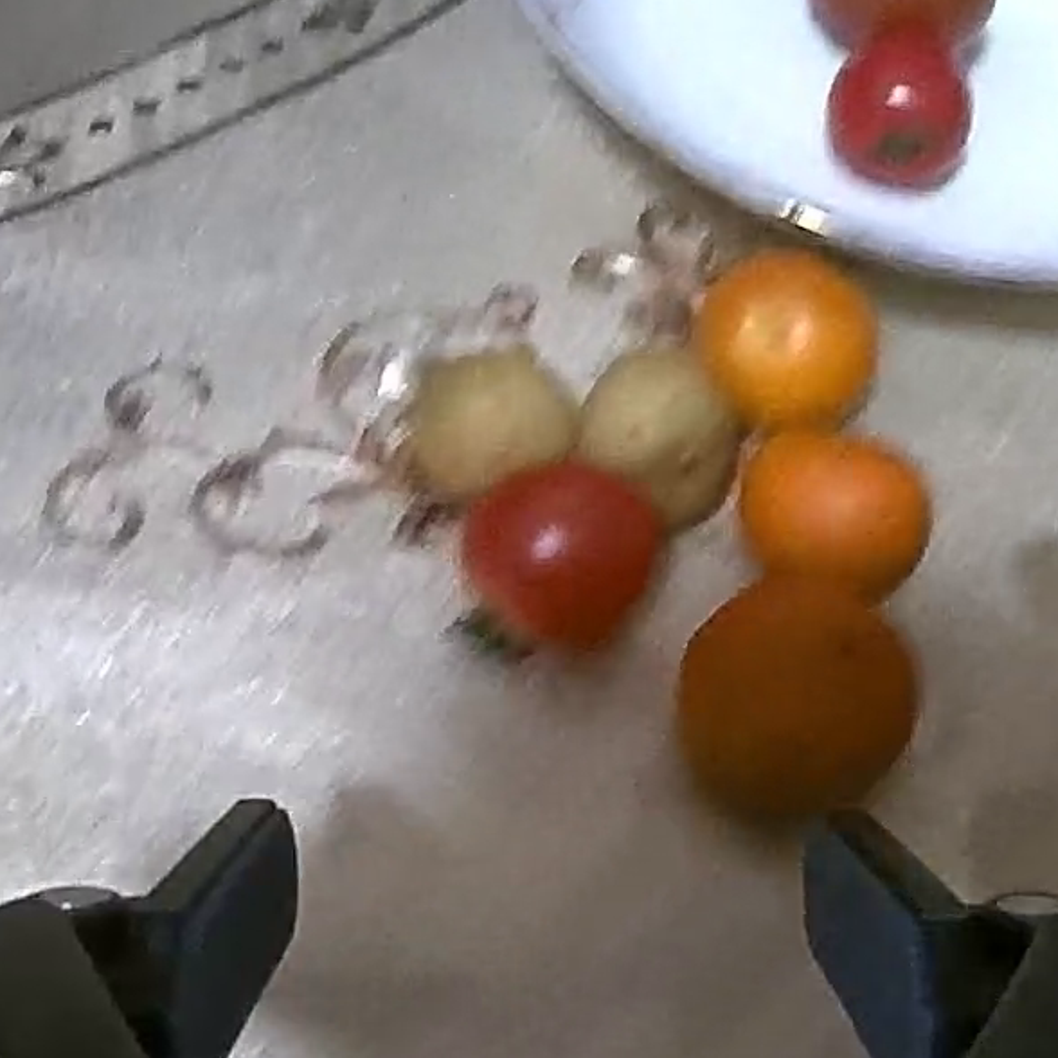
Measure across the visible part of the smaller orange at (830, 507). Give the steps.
Real span ≈ 3.1 cm
Endpoints: (740, 483), (928, 534)
Apparent span = √((928 - 740)² + (534 - 483)²) = 195 px
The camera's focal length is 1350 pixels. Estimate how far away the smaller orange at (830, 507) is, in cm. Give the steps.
Depth = focal length × real span / apparent span = 1350 × 3.1 / 195 = 21.5 cm
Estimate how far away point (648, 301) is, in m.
0.252
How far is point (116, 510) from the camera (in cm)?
21.6
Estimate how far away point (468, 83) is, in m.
0.278
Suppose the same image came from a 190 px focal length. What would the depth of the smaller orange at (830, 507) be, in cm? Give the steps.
Depth = focal length × real span / apparent span = 190 × 3.1 / 195 = 3.0 cm
